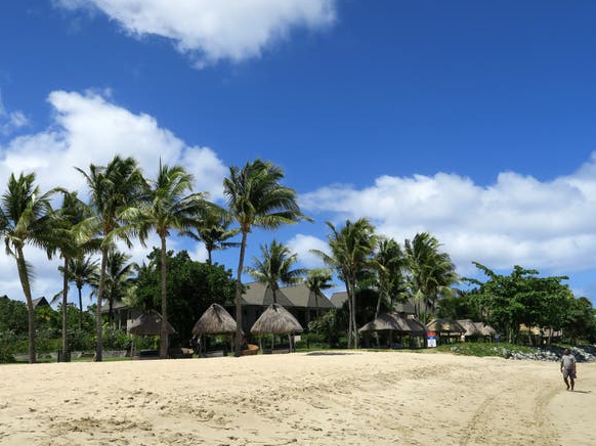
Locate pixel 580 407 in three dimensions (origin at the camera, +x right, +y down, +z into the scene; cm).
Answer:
(833, 546, 1429)

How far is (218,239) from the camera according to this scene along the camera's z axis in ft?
151

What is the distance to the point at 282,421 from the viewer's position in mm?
9109

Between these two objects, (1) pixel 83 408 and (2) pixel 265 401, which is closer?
(1) pixel 83 408

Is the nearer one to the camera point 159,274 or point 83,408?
point 83,408

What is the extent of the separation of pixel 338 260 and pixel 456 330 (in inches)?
696

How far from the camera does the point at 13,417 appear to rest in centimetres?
731

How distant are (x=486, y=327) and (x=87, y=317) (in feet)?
134

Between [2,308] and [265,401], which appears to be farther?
[2,308]

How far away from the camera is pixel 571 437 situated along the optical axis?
1023cm

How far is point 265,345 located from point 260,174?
71.0 feet

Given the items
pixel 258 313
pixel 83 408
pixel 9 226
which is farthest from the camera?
pixel 258 313

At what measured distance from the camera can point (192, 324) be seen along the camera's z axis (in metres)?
34.4

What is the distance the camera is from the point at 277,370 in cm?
1496

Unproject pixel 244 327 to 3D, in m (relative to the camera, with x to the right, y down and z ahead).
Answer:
(-5.21, 10.20, 47.40)

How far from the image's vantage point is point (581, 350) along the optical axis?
46.0 metres

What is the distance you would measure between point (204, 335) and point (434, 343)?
18.8 metres

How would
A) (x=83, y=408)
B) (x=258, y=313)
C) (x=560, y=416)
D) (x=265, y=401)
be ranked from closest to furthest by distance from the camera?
(x=83, y=408) < (x=265, y=401) < (x=560, y=416) < (x=258, y=313)

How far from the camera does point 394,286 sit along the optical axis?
141 feet

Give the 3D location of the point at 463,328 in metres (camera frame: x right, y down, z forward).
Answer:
(16.07, 10.31, 47.19)

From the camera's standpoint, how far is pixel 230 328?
27.2 m

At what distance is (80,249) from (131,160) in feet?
17.7

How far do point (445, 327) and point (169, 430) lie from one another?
42482 mm
